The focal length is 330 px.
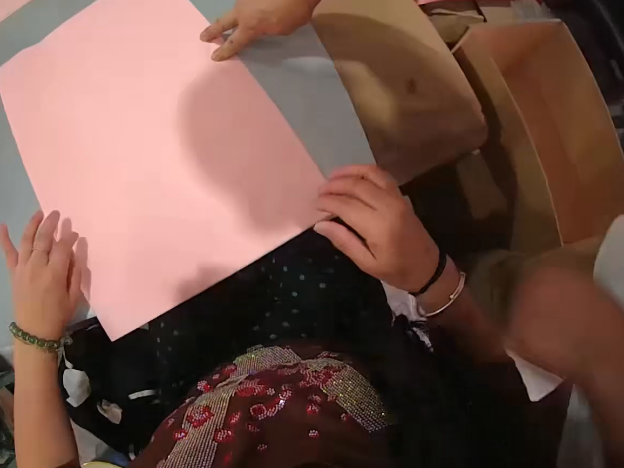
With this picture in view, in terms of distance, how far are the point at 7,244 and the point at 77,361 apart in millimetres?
426

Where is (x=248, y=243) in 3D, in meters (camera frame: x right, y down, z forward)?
(-0.075, 0.011, 0.389)

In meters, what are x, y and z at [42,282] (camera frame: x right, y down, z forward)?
(-0.273, 0.055, 0.258)

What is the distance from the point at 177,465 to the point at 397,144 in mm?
416

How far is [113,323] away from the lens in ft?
1.177

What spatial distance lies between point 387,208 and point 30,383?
0.403 m

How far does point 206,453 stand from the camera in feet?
0.683

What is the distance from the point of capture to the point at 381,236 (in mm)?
282

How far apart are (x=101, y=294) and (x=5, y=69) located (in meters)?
0.419

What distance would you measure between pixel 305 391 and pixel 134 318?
0.791ft

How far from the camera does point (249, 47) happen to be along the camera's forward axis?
40.5cm

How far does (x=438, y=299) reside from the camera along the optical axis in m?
0.313

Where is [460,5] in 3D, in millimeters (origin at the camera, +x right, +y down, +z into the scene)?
(340, -436, 506)

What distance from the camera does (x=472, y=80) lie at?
1.598 ft

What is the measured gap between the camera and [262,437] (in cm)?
22.3

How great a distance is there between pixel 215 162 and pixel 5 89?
0.380 m

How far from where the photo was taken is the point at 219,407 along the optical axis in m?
0.250

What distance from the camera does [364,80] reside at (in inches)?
16.40
